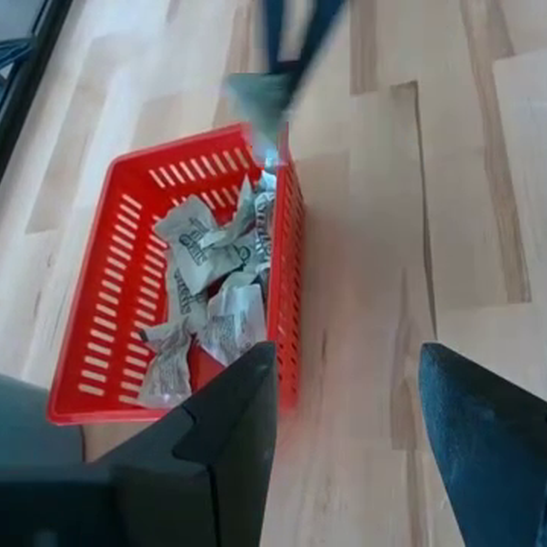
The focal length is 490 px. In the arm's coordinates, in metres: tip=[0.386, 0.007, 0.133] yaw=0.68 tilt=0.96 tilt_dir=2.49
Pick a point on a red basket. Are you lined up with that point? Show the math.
Red basket: at (198, 166)
Going straight down, the gripper lands at: (427, 473)
Gap right in the picture: about -0.099 m
Gap up in the picture: about 0.162 m
Picture right, in the arm's axes = (cos(yaw), sin(yaw)) = (cos(0.68), sin(0.68)) = (0.778, 0.629)
Picture up, in the arm's axes = (-sin(yaw), cos(yaw)) = (-0.629, 0.778)
Move = gap right * picture right + gap up * picture up = -0.099 * (0.778, 0.629) + 0.162 * (-0.629, 0.778) = (-0.179, 0.064) m
Goal = tip + move = (0.386, 0.007) + (-0.179, 0.064) = (0.207, 0.071) m
Length of the move = sqrt((-0.179)^2 + 0.064^2) = 0.190 m
Lined up (within 0.02 m)? 0.190 >= 0.02, so no
